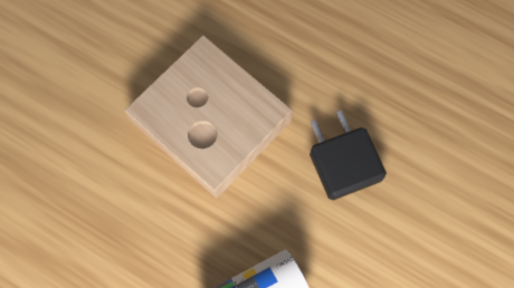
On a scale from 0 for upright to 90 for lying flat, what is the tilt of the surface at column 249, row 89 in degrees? 90
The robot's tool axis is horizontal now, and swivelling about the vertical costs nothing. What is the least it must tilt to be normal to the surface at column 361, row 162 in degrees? 90
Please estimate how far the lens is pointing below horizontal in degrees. 71
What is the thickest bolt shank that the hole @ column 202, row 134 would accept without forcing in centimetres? 2
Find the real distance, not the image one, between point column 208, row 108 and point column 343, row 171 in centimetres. 10
